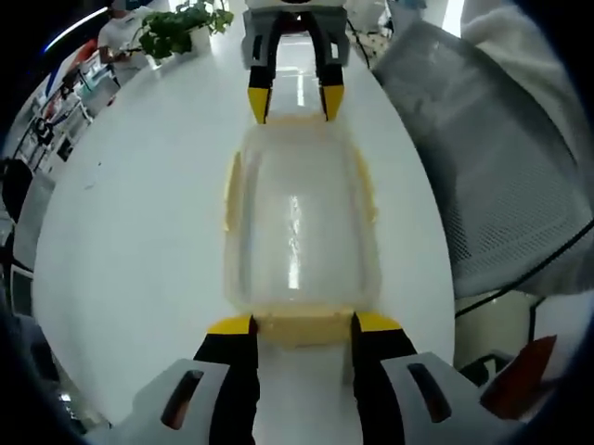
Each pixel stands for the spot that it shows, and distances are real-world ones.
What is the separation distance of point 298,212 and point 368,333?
121 millimetres

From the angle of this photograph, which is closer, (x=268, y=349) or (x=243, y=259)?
(x=268, y=349)

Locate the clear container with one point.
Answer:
[298,227]

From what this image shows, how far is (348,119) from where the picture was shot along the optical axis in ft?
0.75

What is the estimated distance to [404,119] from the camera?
0.835ft

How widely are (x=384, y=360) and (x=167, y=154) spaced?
31.5 centimetres

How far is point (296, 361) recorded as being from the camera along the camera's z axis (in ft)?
0.42

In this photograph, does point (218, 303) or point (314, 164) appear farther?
point (314, 164)

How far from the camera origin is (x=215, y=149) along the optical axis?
0.705 feet

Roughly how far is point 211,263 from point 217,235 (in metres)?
0.03

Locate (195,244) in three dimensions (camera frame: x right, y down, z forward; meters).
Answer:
(-0.102, 0.020, 0.168)

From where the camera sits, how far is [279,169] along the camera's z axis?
196 millimetres

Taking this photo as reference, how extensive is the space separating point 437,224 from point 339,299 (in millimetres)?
127

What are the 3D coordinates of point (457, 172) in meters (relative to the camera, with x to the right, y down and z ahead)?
(0.186, -0.061, 0.177)

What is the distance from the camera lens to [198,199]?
187 millimetres

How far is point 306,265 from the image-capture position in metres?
0.16

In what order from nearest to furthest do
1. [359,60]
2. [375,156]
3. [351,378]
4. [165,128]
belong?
[351,378]
[375,156]
[165,128]
[359,60]

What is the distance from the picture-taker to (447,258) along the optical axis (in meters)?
0.15
